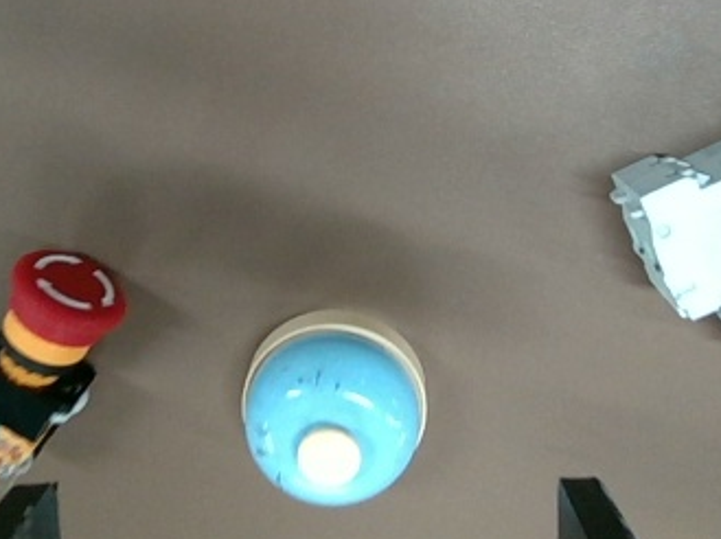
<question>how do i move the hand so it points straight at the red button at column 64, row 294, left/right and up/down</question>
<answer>Left by 0.083 metres; up by 0.014 metres</answer>
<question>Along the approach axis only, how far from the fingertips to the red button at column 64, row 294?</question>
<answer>0.107 metres</answer>
